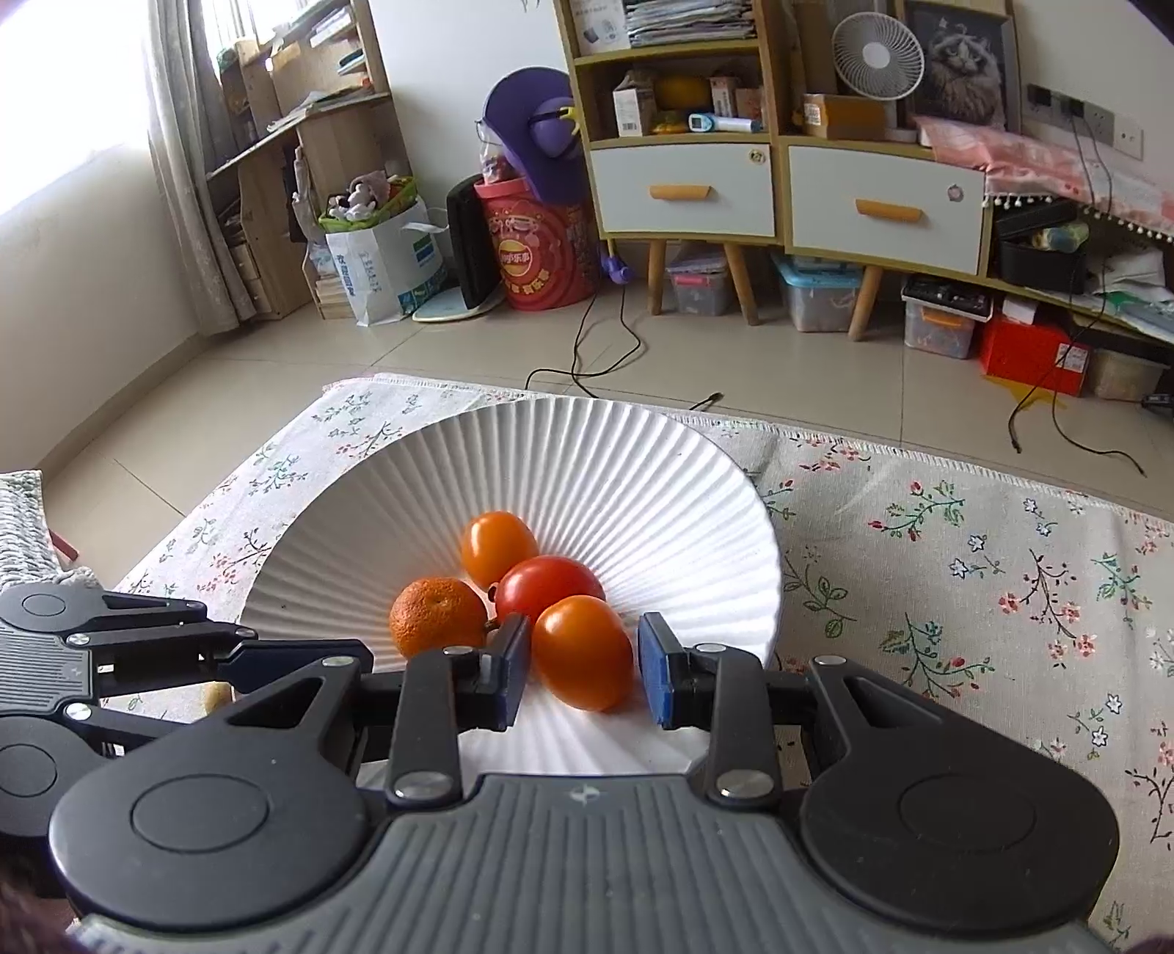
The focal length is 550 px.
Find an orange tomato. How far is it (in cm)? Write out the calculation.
Location: (497, 547)
Edge pixels: (462, 566), (524, 523)
Apparent size = sqrt((524 - 462)^2 + (566 - 523)^2) = 75 px
True size ≈ 3.0 cm
Distance from the camera = focal length * true size / apparent size = 550 * 3.0 / 75 = 22.0 cm
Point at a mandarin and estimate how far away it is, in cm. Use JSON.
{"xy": [437, 615], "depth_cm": 18.6}
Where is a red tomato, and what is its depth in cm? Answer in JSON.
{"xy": [547, 584], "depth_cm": 18.2}
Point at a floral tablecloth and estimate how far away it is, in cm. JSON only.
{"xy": [991, 573], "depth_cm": 18.7}
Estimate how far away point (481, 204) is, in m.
1.18
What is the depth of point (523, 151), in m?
1.00
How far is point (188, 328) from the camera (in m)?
1.77
